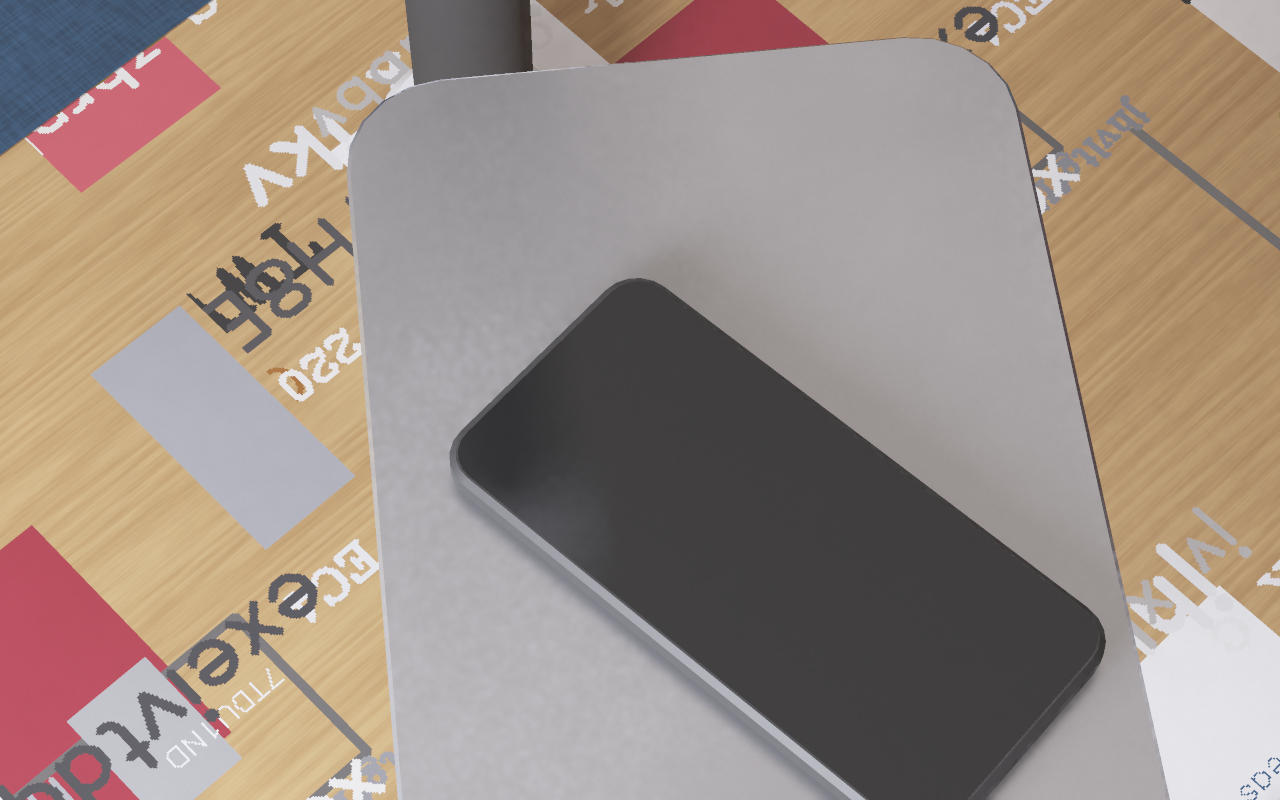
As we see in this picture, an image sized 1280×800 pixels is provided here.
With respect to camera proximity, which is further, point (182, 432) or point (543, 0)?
point (543, 0)

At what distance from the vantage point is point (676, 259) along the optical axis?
67.4 centimetres

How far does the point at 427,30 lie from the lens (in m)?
0.88

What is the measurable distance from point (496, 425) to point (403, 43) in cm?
39.4

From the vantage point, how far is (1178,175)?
3.235 ft

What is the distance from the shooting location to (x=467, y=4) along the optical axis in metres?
0.86

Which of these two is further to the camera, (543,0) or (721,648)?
(543,0)

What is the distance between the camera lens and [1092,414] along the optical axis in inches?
37.03

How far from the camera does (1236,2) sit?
40.23 inches

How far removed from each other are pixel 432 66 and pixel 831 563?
0.32 meters

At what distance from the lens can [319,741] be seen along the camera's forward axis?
0.88 m

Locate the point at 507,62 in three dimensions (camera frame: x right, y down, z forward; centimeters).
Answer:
(-4.2, -10.8, 89.5)

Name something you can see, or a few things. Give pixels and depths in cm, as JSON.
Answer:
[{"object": "phone", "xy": [776, 554], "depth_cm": 62.8}]

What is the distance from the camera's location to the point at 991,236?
2.224 feet

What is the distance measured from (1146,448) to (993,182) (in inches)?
10.69

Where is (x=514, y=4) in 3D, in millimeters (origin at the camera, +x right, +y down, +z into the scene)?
(-39, -123, 873)

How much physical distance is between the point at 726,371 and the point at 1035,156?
0.37 meters

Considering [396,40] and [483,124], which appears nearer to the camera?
[483,124]
